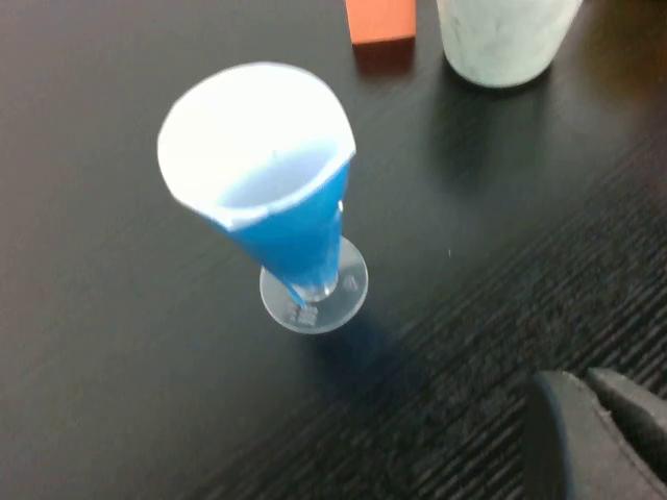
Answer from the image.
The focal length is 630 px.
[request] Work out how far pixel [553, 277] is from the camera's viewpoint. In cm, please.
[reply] 30.4cm
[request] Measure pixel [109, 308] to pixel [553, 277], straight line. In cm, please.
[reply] 22.2cm
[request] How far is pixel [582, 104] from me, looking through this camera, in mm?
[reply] 346mm
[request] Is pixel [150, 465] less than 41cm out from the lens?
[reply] Yep
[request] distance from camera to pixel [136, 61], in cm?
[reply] 40.4cm
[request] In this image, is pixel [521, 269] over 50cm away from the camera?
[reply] Nope
